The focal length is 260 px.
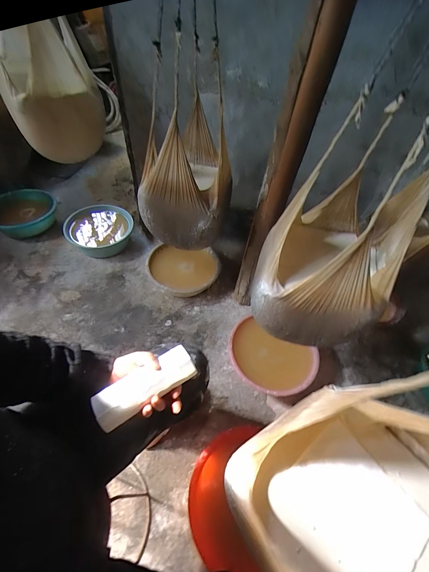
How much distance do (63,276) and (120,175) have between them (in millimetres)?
1039

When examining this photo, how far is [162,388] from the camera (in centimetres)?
45.9

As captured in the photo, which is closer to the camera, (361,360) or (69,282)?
(361,360)

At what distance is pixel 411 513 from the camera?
1.283ft

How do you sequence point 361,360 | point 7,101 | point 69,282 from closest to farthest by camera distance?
1. point 7,101
2. point 361,360
3. point 69,282

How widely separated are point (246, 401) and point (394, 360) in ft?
2.286

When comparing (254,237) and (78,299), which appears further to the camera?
(78,299)

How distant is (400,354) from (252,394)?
0.696 metres

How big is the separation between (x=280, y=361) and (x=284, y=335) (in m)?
0.408

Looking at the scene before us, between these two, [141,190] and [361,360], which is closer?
[141,190]

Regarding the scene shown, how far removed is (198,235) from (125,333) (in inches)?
24.36

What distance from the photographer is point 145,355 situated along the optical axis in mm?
489

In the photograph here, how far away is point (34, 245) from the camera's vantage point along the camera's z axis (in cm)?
159.7

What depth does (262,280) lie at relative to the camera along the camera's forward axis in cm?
67.5

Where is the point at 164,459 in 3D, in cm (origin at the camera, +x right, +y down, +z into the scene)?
(-17.6, 61.0, 93.3)

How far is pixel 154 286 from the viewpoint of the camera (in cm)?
133.9

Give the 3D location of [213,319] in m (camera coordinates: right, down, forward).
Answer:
(-0.006, 0.168, 1.315)

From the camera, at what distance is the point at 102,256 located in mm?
1491

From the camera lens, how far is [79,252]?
4.935 ft

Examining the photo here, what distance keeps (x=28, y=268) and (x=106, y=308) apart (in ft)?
1.741

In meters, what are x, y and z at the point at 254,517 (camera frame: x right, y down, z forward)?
(0.055, 0.312, 0.357)

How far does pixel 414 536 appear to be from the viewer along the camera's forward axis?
0.376 m

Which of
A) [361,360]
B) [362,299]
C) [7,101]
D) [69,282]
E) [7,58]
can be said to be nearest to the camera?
[362,299]
